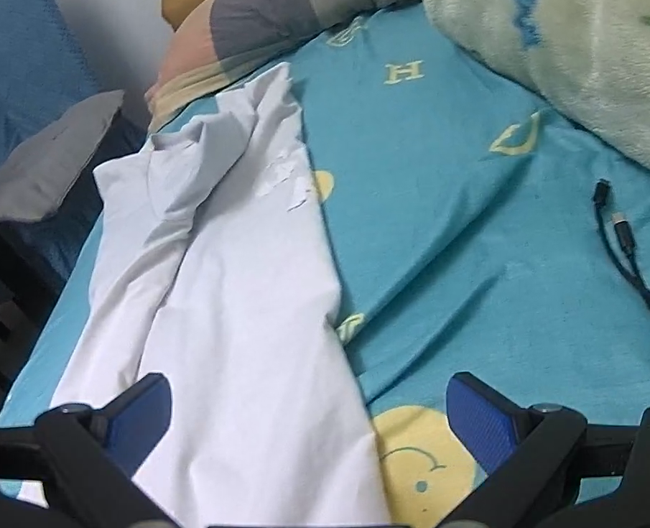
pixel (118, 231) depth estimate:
49 centimeters.
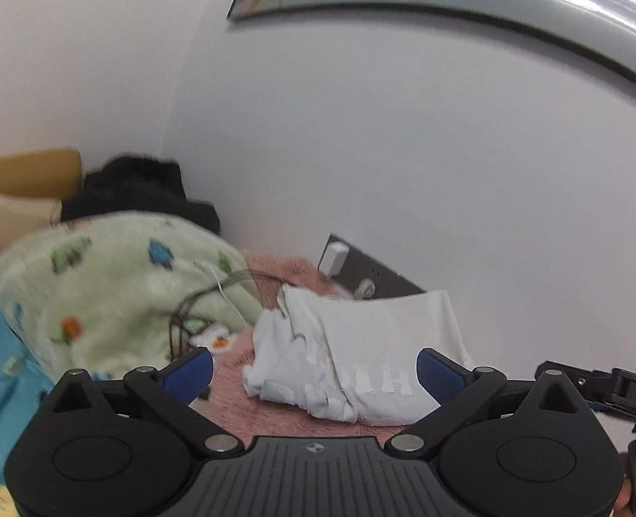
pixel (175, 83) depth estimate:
107 centimeters.
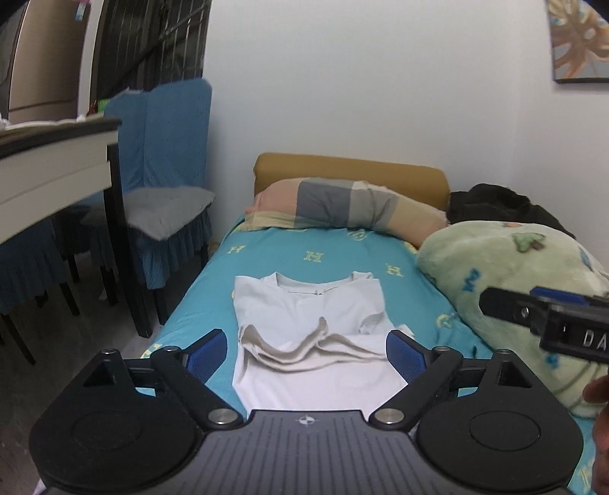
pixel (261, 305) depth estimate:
42 centimeters.
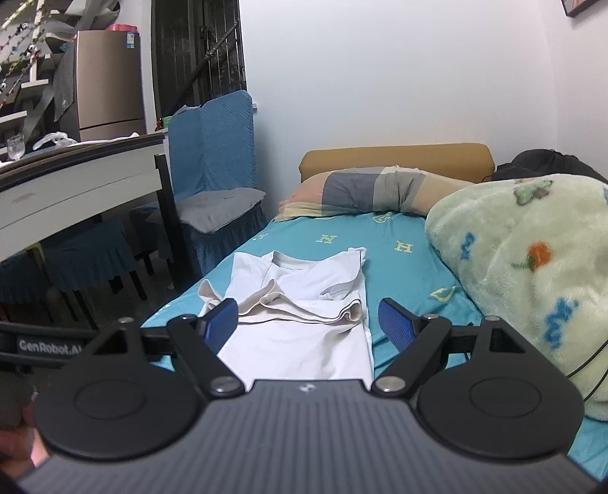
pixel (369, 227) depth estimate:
76 centimeters.
